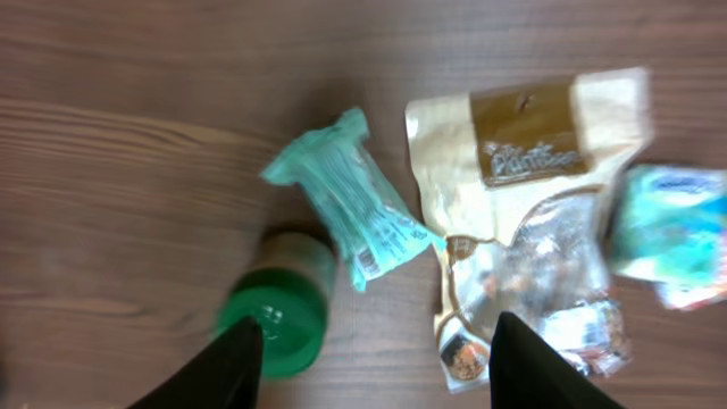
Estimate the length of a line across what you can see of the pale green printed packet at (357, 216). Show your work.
Physical size ≈ 11.5 cm
Endpoints: (305, 133), (391, 269)
Apparent size = √((391 − 305)² + (269 − 133)²) = 161 px
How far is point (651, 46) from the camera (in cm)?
23.6
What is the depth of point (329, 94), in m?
0.253
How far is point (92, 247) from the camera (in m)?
0.299
